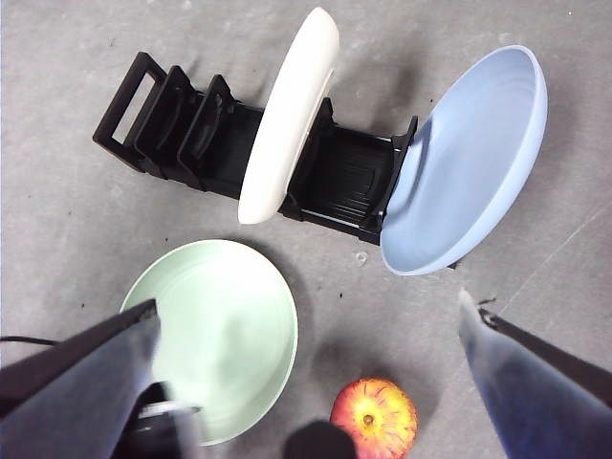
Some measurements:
[INFO] the apple seen at (373, 410) L/R: right
[INFO] required lateral move for the green plate seen at (226, 308): left
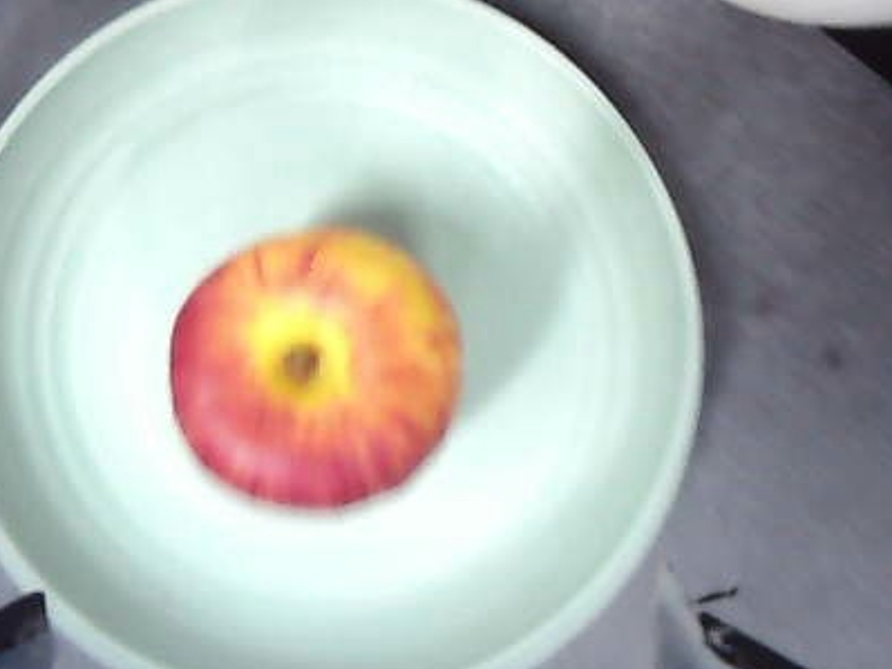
[INFO] the green plate seen at (278, 99) L/R: left
